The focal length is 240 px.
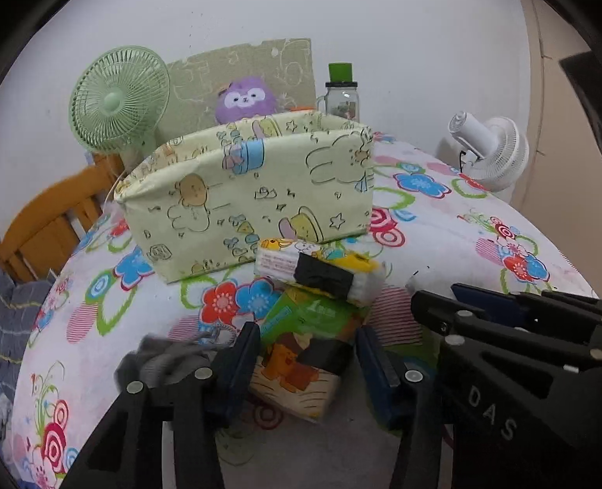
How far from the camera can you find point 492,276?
6.23 inches

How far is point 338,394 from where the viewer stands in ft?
0.362

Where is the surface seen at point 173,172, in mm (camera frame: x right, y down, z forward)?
(-82, -49, 136)

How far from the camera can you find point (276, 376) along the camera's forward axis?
3.95 inches

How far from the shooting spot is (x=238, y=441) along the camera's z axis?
92 mm

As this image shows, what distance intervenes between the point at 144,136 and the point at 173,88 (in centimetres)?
21.9

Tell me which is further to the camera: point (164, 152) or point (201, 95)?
point (201, 95)

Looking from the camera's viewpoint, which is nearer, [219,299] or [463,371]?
[463,371]

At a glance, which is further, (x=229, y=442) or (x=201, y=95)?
(x=201, y=95)

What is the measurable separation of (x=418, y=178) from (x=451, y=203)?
79mm

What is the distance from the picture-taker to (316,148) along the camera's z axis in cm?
15.5

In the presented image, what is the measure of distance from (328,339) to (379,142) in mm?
496

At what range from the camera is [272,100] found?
0.482 m

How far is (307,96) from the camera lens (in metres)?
0.564

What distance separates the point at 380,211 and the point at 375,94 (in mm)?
550

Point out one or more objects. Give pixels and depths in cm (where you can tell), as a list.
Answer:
- green fan (117, 100)
- grey yarn ball (168, 357)
- wooden chair (43, 232)
- green tissue pack (304, 357): 10.6 cm
- pale yellow cartoon-print fabric box (249, 193): 16.4 cm
- yellow tissue pack (323, 267): 12.6 cm

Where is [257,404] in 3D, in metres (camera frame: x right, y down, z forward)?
(-0.025, 0.087, 0.109)

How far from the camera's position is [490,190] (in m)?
0.573
